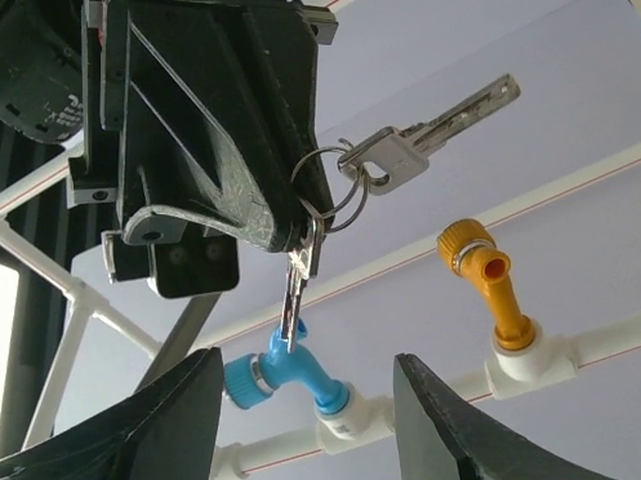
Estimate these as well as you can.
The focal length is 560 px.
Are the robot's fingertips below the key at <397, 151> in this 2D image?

yes

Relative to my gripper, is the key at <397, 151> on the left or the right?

right

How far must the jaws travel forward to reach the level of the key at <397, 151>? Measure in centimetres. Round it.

2 cm

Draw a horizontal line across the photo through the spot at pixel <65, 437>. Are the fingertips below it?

no

